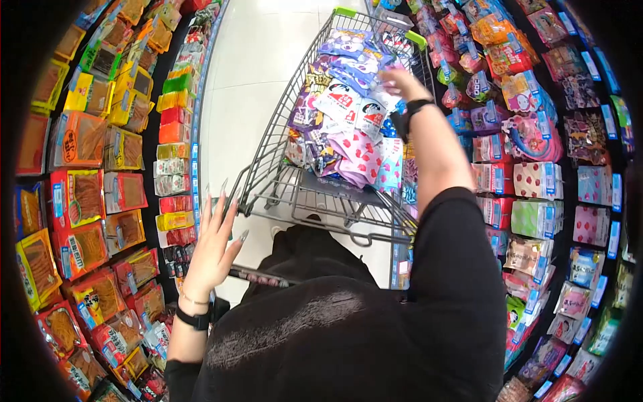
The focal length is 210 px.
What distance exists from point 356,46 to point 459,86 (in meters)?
0.689

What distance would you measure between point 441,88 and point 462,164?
1.051 m

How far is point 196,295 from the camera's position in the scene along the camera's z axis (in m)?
0.268

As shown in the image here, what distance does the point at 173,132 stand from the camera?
0.885 m

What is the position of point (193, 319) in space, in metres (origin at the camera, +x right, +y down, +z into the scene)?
(-0.229, 0.192, 0.257)

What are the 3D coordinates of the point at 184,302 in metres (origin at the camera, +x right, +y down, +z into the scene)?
(-0.241, 0.161, 0.257)

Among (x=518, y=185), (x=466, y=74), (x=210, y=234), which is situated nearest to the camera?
(x=210, y=234)

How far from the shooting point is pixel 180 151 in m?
1.008

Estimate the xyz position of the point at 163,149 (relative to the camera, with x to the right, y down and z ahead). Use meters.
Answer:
(-1.020, -0.357, 0.939)

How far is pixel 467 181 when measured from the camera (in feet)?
0.785

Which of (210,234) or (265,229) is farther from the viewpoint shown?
(265,229)

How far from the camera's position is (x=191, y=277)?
0.895ft

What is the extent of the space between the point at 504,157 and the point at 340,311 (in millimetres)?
905

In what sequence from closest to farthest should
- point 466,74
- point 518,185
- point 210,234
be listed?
point 210,234 < point 518,185 < point 466,74

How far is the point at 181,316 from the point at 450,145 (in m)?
0.528

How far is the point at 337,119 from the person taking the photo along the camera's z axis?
0.629m

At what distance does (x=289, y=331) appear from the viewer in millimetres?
202

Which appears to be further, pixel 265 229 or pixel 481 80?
pixel 265 229

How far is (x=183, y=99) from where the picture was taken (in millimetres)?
893

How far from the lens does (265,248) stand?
1.287m

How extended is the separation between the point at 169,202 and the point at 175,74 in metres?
0.858

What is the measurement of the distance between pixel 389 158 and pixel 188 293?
73.2cm
